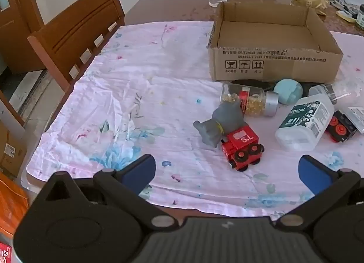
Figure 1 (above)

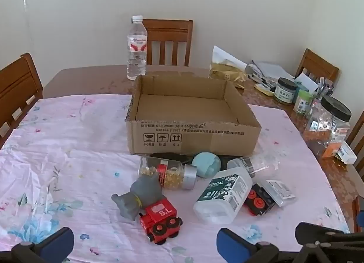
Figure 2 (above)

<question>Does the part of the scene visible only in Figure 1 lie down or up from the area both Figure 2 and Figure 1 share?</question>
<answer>Down</answer>
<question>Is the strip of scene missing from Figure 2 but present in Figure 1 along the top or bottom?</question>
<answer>Bottom</answer>
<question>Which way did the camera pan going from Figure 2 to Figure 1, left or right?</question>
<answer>Left</answer>
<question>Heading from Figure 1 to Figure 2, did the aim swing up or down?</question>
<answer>Up</answer>
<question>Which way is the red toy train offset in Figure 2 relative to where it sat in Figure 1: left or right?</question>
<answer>Left</answer>
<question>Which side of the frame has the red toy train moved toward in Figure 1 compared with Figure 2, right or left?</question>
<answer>Right</answer>
